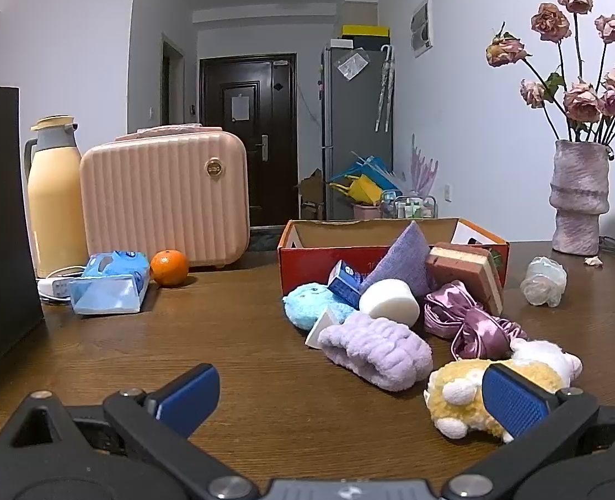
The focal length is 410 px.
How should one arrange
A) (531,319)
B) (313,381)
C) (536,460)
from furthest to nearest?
(531,319) > (313,381) > (536,460)

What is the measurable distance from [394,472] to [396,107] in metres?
3.124

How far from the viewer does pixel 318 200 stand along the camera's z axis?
4405mm

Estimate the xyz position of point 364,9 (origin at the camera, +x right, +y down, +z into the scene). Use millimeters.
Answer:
(500, -2355, 3523)

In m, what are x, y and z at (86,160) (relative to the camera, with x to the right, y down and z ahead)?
(-0.396, -0.159, 0.648)

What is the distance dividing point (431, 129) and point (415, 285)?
2108 mm

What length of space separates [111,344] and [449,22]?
216.8 centimetres

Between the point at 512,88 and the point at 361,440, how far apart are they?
4.900 feet

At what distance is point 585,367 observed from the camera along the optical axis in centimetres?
33.2

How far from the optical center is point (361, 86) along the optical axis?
312.5cm

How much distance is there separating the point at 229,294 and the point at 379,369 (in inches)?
12.92

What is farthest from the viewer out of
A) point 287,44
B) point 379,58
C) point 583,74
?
point 287,44

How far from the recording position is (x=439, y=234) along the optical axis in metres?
0.771

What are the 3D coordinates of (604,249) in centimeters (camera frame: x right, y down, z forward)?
(67.7, -0.7, 76.8)

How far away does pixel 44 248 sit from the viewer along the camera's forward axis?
691 millimetres

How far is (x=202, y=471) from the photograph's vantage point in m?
0.064

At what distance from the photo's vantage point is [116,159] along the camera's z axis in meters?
0.654

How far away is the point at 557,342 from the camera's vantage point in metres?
0.389

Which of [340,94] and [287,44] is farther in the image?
[287,44]

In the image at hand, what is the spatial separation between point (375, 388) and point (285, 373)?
0.283 feet

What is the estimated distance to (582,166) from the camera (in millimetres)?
684
